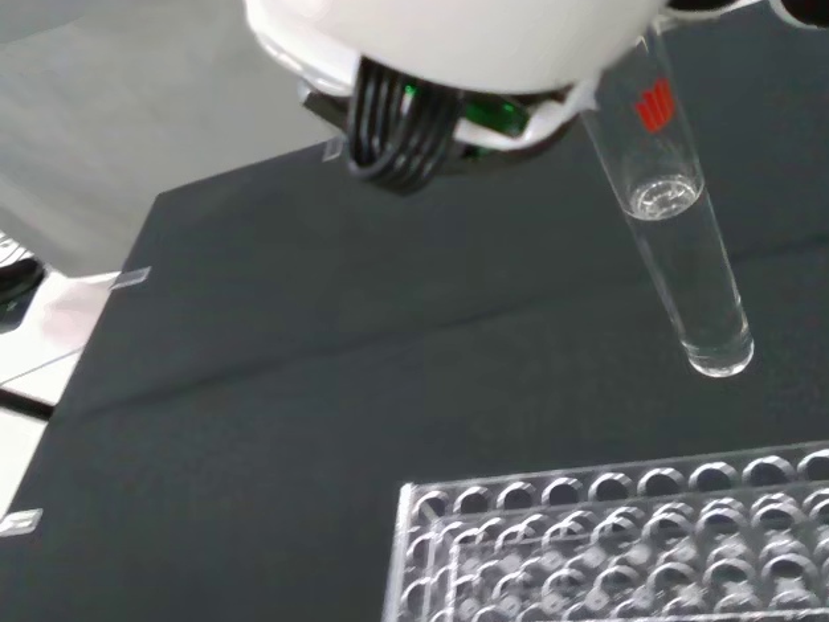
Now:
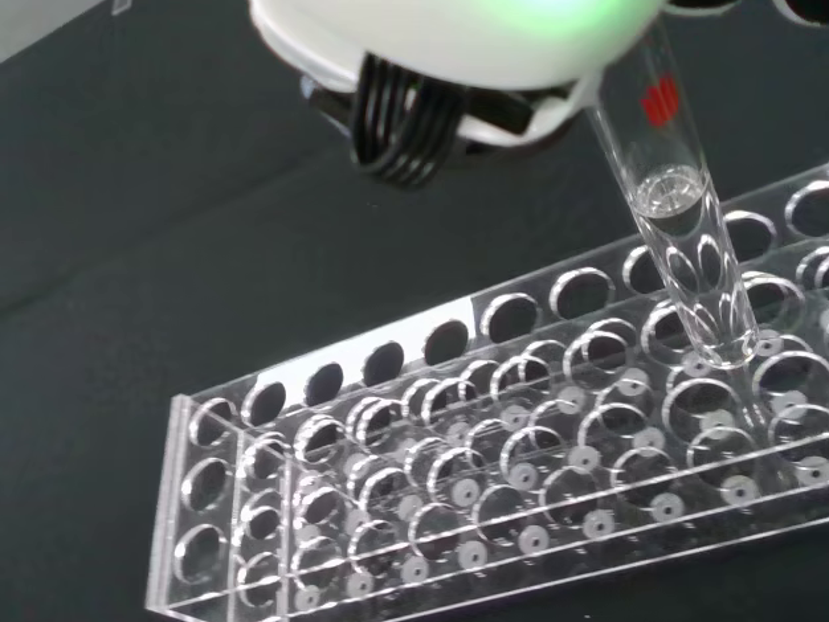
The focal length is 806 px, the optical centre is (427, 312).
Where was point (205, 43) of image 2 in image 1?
[409, 202]
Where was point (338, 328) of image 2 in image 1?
[499, 455]
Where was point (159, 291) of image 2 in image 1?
[354, 392]
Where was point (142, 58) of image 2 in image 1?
[354, 201]
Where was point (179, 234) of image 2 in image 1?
[374, 351]
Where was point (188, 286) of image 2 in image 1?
[379, 394]
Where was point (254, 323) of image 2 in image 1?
[432, 435]
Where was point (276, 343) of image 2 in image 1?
[448, 455]
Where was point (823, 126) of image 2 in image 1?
out of view
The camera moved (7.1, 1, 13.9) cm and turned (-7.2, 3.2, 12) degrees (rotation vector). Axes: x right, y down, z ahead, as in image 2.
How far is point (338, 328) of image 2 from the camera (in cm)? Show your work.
In image 1: (499, 455)
Lens distortion: small
Corrected for the turn = (499, 455) rotated by (7.2, -3.2, -12) degrees = (471, 340)
Parallax in x = 471 - 338 = 133 px
Pixels from centre = 471 - 427 = 44 px
Depth = (focal length * move right - pixels from centre * move ahead) / parallax = (806 * 7.1 - 44 * 13.9) / 133 = (5722.6 - 611.6) / 133 = 5111 / 133 = 38.4 cm
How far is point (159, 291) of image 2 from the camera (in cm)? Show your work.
In image 1: (354, 392)
Lens distortion: small
Corrected for the turn = (354, 392) rotated by (7.2, -3.2, -12) degrees = (317, 309)
Parallax in x = 317 - 159 = 158 px
Pixels from centre = 317 - 427 = -110 px
Depth = (focal length * move right - pixels from centre * move ahead) / parallax = (806 * 7.1 - (-110) * 13.9) / 158 = (5722.6 - (-1529)) / 158 = 7251.6 / 158 = 45.9 cm
